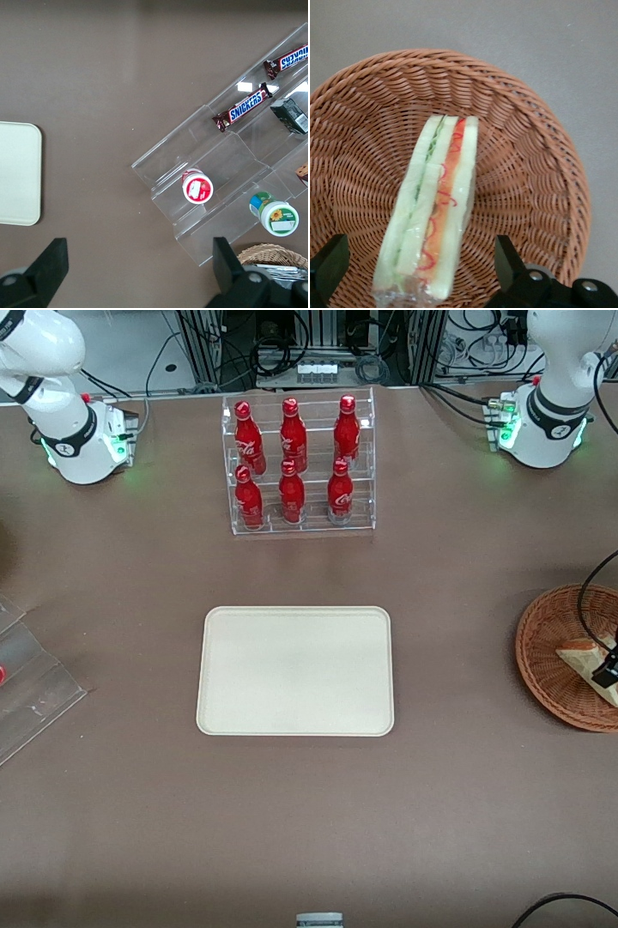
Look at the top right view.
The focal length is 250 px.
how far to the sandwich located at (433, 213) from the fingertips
About 2 centimetres straight-line.

